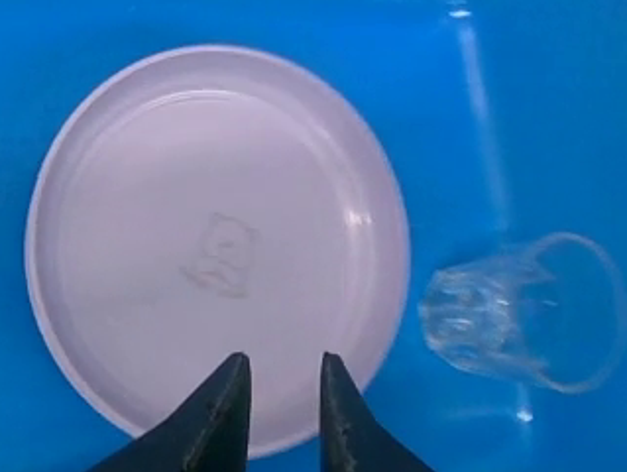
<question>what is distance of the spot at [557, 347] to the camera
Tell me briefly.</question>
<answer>About 45.0 cm from the camera.</answer>
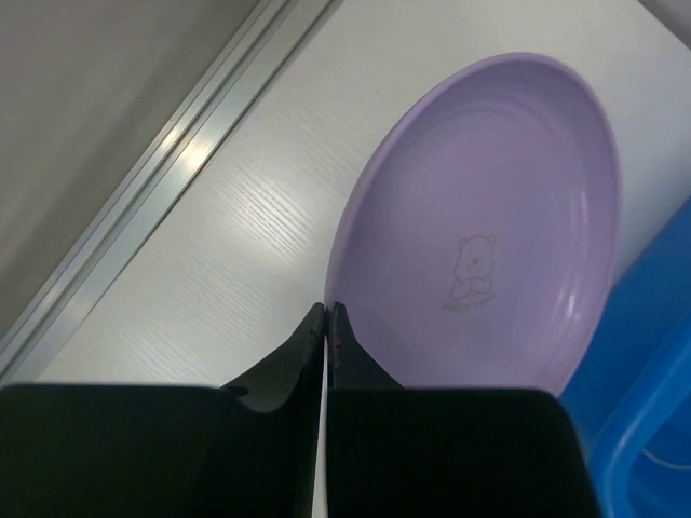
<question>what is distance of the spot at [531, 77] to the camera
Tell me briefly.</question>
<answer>About 17.3 cm from the camera.</answer>
